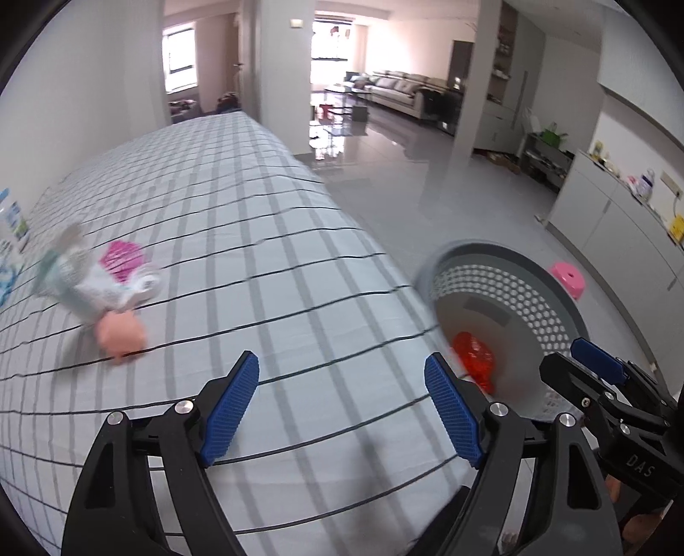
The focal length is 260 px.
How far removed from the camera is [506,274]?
339 millimetres

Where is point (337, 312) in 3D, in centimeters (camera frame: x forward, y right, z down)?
(20.0, -0.4, 1.9)

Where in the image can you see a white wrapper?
(85, 286)

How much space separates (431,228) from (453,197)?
59.6 cm

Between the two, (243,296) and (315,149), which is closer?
(243,296)

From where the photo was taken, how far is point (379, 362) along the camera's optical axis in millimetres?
173

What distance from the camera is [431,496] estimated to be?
0.112 metres

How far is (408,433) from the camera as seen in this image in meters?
0.140

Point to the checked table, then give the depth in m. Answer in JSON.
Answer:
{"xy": [256, 257], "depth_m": 0.235}

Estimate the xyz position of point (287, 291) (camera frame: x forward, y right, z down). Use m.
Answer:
(0.210, -0.045, 0.004)

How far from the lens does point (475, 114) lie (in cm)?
243.3

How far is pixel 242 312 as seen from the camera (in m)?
0.194

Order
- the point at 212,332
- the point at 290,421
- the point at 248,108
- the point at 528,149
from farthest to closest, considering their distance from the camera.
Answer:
the point at 528,149 → the point at 248,108 → the point at 212,332 → the point at 290,421

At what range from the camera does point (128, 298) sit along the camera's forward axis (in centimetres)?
17.1

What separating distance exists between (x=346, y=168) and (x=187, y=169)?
1.950 meters

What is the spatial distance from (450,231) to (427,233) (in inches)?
7.38

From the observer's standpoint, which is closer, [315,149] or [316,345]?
[316,345]

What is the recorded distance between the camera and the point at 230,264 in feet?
0.745

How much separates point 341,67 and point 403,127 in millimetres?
3462

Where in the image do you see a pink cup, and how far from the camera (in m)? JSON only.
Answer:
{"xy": [123, 257], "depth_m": 0.191}
